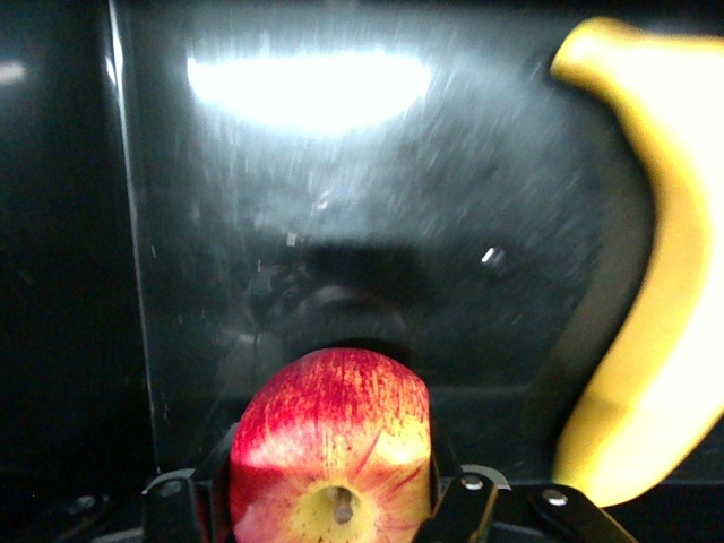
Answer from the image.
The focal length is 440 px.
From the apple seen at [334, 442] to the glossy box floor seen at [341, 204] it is 0.10 m.
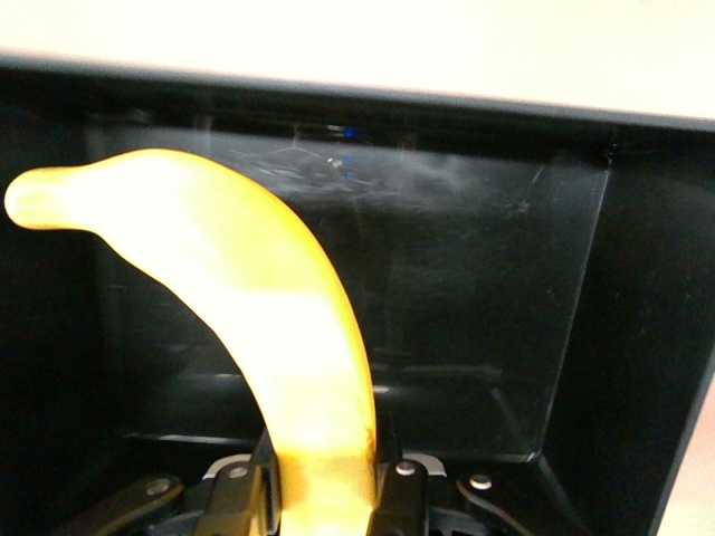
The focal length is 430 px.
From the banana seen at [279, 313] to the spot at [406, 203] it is 0.16 m.
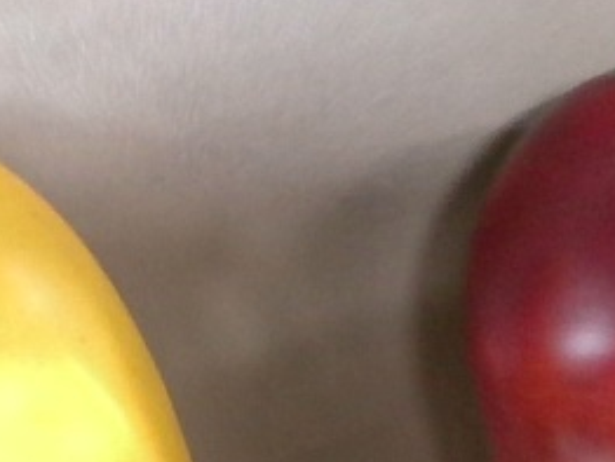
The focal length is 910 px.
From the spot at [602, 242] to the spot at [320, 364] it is 0.07 m.
